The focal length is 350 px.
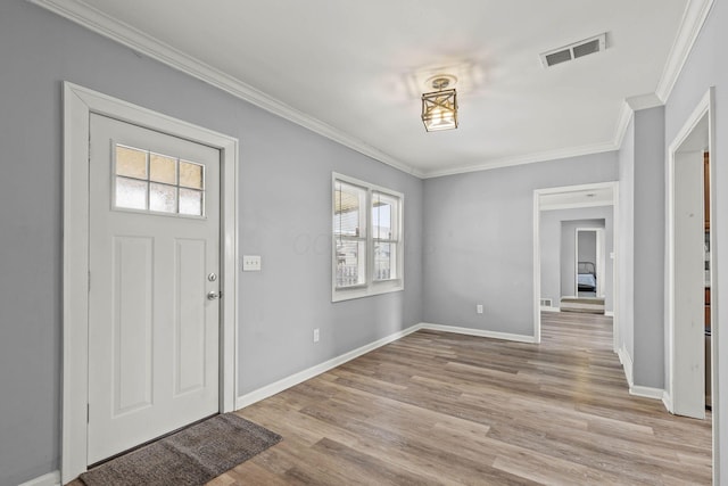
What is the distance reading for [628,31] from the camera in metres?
2.18

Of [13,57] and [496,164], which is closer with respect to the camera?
[13,57]

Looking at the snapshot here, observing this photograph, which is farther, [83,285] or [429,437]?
[429,437]

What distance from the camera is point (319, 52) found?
2.44 m

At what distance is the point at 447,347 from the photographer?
467 centimetres

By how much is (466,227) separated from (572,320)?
3187 millimetres

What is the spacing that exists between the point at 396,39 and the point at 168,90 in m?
1.62

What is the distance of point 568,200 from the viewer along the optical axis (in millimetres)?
7414

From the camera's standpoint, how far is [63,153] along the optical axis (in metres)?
1.92

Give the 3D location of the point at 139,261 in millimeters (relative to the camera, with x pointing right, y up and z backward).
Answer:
(-1467, -119, -2260)

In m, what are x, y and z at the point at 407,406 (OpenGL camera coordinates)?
(0.37, -1.37, -2.89)

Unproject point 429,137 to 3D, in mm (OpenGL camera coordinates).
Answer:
(795, 1285, -4203)

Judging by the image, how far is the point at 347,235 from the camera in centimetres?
426

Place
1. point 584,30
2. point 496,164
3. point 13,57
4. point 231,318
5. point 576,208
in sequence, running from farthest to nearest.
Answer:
point 576,208
point 496,164
point 231,318
point 584,30
point 13,57

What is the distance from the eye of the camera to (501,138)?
13.8 feet

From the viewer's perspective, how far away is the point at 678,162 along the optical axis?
2.67 m

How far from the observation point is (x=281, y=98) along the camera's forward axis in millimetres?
3129

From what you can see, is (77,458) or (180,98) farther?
(180,98)

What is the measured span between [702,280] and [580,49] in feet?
6.44

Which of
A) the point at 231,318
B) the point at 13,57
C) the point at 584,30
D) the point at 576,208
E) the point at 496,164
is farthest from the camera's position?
the point at 576,208

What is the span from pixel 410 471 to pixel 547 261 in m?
7.42

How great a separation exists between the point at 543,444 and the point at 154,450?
2.55 metres

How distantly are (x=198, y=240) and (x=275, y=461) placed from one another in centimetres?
160
